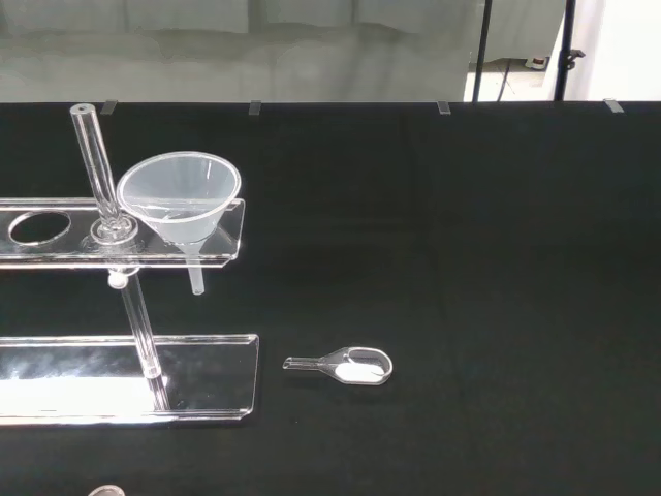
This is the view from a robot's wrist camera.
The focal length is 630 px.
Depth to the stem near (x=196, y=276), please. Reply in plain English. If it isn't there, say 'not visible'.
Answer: Measured from the camera, the stem near (x=196, y=276) is 529 mm away.
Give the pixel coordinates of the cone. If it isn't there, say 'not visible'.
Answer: (x=181, y=195)
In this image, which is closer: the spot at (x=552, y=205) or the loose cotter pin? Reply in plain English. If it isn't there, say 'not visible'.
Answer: not visible
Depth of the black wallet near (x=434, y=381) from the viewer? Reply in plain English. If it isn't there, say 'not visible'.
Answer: not visible
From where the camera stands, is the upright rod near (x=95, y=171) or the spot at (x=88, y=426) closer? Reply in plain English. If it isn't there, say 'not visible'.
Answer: Comparing the upright rod near (x=95, y=171) with the spot at (x=88, y=426), the nearer to the camera is the upright rod near (x=95, y=171).
